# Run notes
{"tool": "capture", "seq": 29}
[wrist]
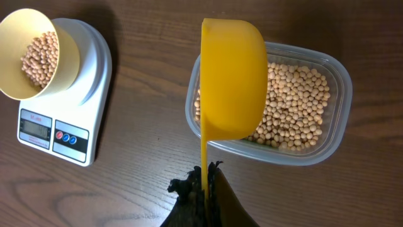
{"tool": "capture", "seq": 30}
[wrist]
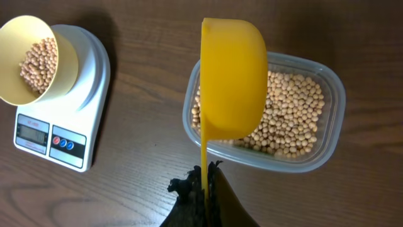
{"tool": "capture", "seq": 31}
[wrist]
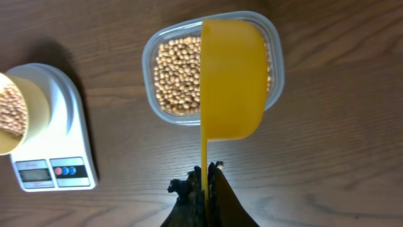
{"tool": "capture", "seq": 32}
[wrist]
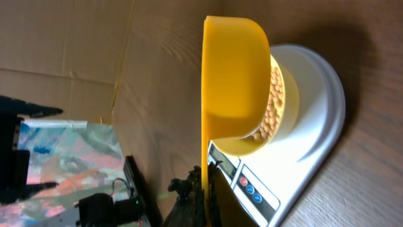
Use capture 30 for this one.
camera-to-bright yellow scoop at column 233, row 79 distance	8.5 cm
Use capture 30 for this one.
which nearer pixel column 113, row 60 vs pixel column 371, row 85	Pixel column 371, row 85
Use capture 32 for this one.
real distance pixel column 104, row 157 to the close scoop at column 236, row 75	116.6 cm
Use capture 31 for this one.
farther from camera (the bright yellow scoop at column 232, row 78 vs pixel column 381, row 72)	Pixel column 381, row 72
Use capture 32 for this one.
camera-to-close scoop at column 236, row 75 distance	8.6 cm
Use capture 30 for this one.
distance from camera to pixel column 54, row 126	32.6 cm
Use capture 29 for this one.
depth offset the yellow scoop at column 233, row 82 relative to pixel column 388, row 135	-15.9 cm
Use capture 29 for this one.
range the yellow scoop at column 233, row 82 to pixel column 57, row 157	38.4 cm
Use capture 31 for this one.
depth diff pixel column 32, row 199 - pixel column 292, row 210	8.5 cm
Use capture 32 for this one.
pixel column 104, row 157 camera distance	109.3 cm
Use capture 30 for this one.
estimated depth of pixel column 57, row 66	25.2 cm
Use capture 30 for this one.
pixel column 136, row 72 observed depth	32.3 cm
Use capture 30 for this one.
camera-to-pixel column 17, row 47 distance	29.9 cm
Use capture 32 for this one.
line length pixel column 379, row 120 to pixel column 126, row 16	89.1 cm
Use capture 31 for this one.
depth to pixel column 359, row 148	28.0 cm
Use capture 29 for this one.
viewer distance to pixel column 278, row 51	21.2 cm
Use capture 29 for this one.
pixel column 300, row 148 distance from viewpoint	21.8 cm
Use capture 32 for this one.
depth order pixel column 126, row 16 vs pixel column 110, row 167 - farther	Pixel column 110, row 167
